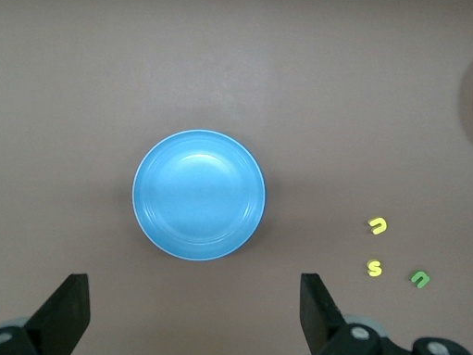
the blue plate est. width (centimetres):
19.9
the blue plate camera distance (centimetres):
55.6
